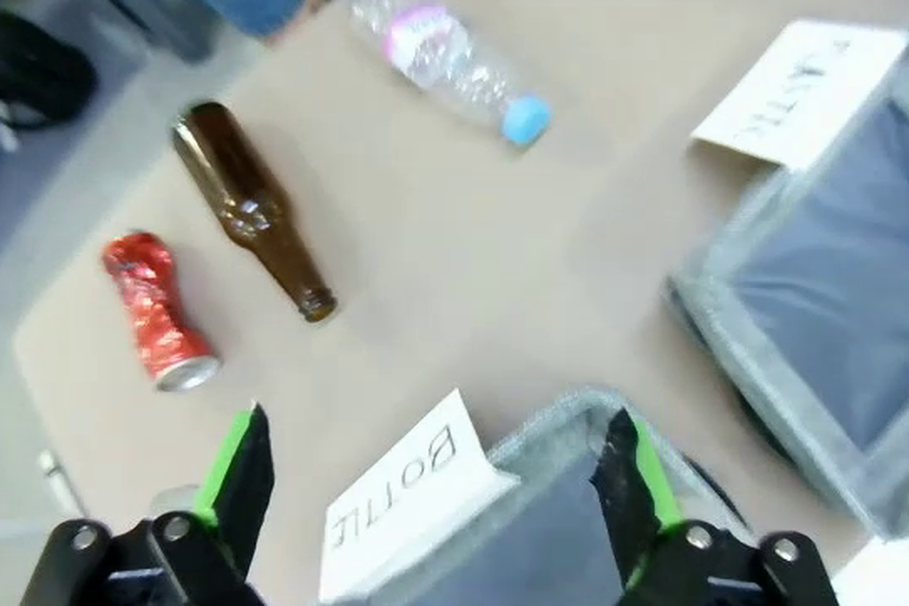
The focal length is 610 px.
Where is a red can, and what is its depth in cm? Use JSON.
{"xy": [178, 357], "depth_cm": 42.5}
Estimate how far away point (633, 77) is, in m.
0.392
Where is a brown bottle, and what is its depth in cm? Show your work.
Position in the image: (248, 203)
Edge pixels: (226, 233), (284, 196)
Apparent span = √((284 - 226)² + (233 - 196)²) = 69 px
Physical span ≈ 4.9 cm
Distance = focal length · physical span / apparent span = 610 · 4.9 / 69 = 43.3 cm
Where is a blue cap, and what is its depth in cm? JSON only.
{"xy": [528, 116], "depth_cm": 37.5}
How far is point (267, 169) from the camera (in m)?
0.435
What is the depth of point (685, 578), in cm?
8.0
